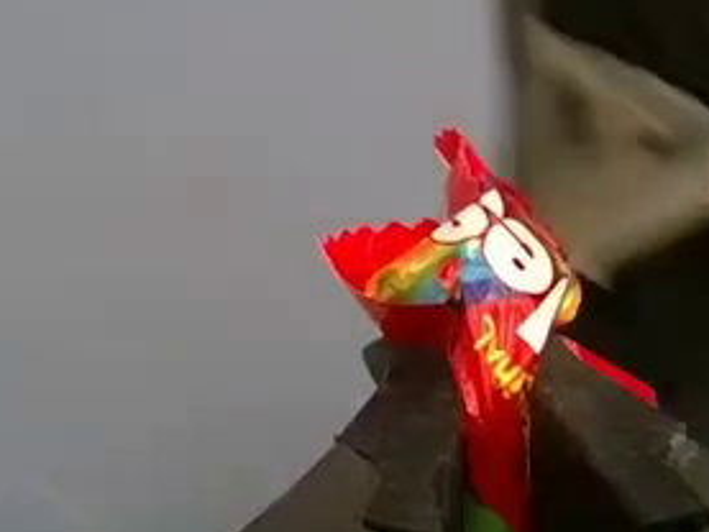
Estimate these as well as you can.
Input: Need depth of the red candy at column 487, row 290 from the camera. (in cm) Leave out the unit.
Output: 8.6
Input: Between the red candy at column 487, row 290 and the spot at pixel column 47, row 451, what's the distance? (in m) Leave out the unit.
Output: 0.190
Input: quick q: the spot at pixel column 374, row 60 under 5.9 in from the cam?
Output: No
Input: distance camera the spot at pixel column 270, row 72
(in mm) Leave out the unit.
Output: 257
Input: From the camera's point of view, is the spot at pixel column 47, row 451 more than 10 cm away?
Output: Yes
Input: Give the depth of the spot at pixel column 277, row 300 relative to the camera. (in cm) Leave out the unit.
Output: 26.2
